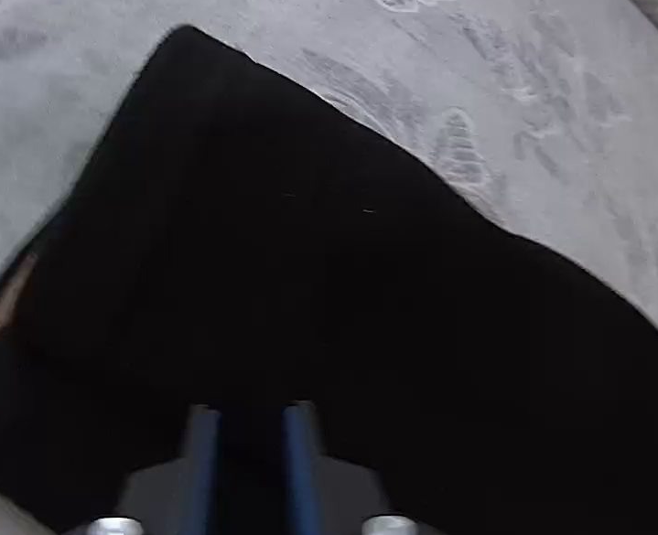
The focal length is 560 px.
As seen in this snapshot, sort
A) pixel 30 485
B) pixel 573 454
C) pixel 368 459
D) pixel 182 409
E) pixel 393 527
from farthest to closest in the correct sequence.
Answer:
pixel 573 454, pixel 368 459, pixel 182 409, pixel 30 485, pixel 393 527

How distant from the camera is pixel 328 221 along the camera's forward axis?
20.3cm

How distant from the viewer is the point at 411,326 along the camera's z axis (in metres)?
0.209

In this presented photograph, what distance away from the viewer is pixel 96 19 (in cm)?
22.4

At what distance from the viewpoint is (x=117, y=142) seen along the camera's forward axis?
0.173 m

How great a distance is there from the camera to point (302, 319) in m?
0.185

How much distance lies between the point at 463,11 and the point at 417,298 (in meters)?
0.297

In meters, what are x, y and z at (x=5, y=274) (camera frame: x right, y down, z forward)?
(-0.105, 0.002, 0.165)

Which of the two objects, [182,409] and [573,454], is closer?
[182,409]

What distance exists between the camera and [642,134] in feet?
1.763

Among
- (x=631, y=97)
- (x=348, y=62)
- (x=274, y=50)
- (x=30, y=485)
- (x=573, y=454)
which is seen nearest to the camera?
(x=30, y=485)

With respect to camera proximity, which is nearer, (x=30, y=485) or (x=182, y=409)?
(x=30, y=485)

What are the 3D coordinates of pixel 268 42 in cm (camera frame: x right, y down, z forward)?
(-2.9, -11.5, 27.4)

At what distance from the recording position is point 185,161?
0.182 meters

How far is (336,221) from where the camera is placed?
204mm

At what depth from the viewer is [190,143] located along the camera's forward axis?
0.185 metres

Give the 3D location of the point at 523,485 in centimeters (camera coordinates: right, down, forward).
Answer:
(8.4, 9.0, 21.8)

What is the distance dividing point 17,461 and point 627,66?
74.9 cm

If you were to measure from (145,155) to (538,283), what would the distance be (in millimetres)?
187

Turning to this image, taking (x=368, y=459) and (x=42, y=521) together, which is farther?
(x=368, y=459)

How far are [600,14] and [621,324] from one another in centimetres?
58.4

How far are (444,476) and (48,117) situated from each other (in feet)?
0.665

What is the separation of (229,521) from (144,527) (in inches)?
3.49
